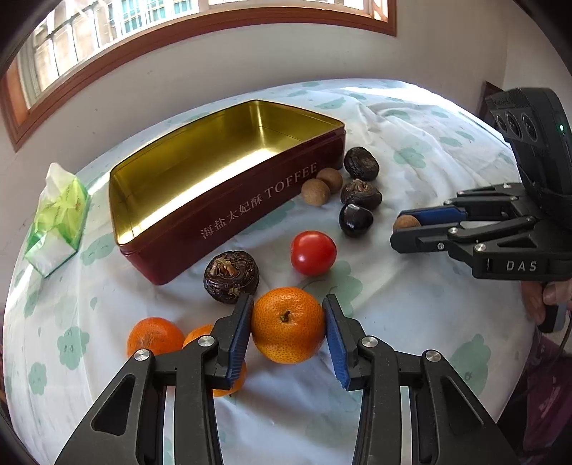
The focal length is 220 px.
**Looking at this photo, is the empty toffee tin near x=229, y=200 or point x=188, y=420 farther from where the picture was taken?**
The empty toffee tin near x=229, y=200 lies farther out.

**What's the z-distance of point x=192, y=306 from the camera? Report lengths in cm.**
The camera is 14.3 cm from point x=192, y=306.

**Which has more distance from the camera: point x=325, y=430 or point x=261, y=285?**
Point x=261, y=285 is the more distant one.

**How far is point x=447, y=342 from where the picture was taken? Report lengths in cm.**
11.0 cm from the camera.

